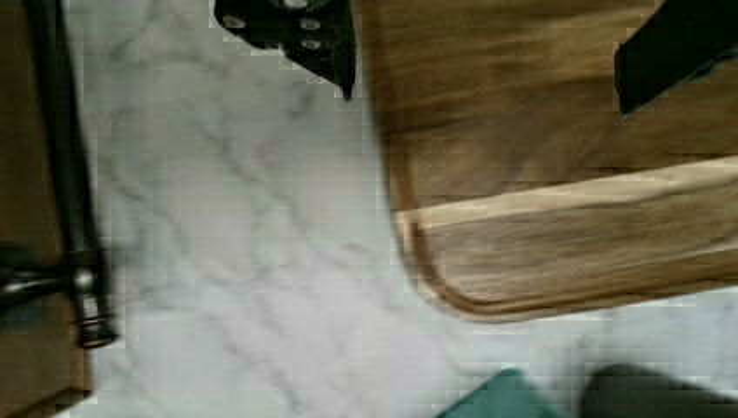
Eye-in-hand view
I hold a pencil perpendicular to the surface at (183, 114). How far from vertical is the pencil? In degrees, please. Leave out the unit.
0
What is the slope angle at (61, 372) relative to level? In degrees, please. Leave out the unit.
90
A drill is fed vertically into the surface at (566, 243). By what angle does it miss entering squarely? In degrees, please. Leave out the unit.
3
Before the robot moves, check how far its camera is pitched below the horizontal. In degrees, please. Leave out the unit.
88
